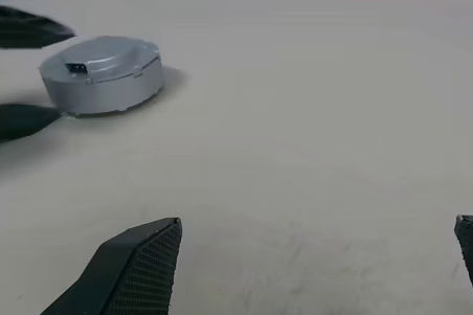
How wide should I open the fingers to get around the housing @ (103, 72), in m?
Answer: 0.081 meters wide.
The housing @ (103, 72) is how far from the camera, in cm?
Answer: The housing @ (103, 72) sits about 28.0 centimeters away.
